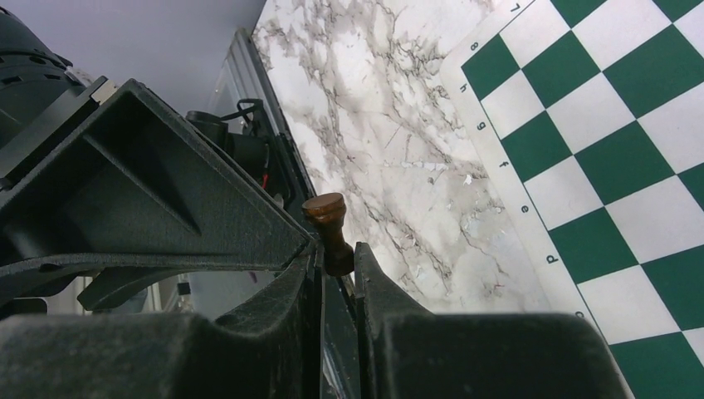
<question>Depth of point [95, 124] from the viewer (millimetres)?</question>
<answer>121 mm.</answer>
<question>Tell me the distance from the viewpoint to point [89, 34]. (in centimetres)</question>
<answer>59.1 cm.</answer>
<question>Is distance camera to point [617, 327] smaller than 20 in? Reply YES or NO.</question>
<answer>YES.</answer>
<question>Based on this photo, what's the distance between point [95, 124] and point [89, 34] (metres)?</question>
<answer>0.638 m.</answer>
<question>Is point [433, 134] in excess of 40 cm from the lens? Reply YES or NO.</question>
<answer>NO.</answer>
